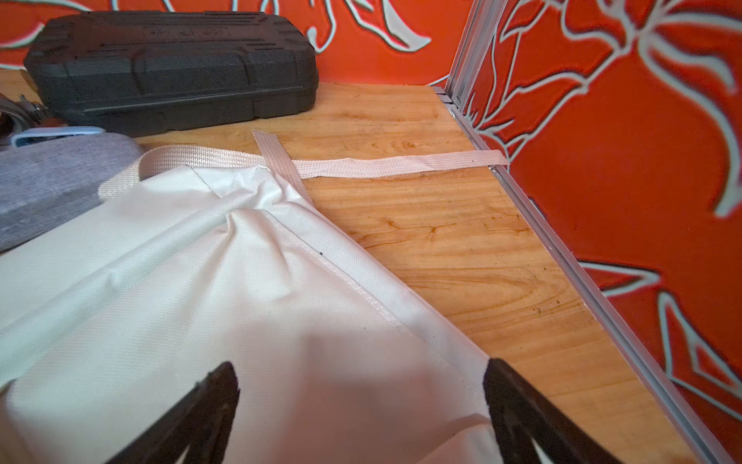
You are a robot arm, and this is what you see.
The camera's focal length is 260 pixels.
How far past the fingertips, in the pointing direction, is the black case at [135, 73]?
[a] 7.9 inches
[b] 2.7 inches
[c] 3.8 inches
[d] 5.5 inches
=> a
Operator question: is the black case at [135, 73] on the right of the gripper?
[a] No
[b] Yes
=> a
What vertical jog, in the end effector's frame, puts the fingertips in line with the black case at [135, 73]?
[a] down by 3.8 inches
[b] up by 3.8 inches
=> b
